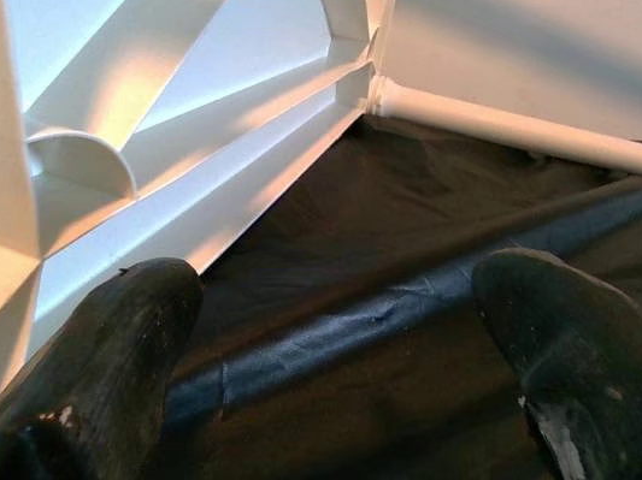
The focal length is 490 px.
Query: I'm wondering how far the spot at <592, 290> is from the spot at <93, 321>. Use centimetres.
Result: It's about 7.3 cm.
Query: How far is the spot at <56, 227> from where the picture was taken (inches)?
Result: Roughly 4.9 in.
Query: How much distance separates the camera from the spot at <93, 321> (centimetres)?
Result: Close to 6.8 cm.
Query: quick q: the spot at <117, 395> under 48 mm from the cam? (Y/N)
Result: N
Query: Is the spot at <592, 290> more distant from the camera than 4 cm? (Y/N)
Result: Y
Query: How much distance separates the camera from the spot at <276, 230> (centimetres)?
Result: Somewhere near 27.0 cm.
